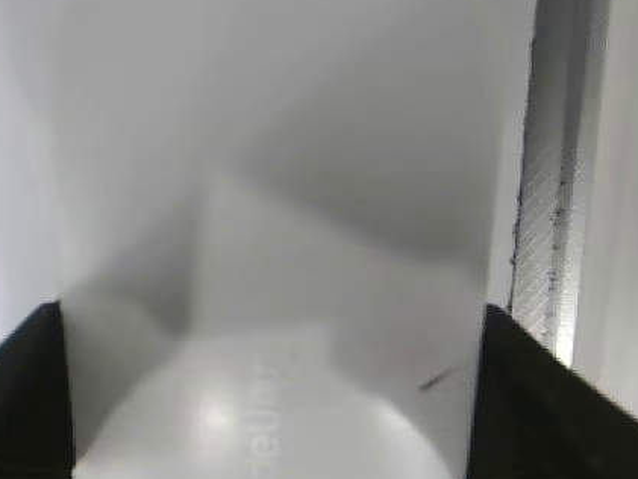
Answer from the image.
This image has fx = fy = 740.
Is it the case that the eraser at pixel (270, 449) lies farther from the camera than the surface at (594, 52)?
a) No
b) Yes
a
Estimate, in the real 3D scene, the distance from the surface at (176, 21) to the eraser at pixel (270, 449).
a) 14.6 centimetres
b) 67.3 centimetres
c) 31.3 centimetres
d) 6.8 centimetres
d
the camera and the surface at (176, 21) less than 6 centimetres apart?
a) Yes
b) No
b
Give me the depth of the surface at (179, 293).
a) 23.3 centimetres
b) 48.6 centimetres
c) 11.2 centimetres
c
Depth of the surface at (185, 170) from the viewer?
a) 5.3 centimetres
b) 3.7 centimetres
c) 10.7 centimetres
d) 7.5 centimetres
c
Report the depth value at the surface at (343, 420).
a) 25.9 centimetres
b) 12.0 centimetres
b
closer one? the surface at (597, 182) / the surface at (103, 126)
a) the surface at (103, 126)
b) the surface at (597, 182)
a
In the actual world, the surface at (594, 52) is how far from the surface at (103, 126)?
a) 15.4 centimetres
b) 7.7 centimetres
a
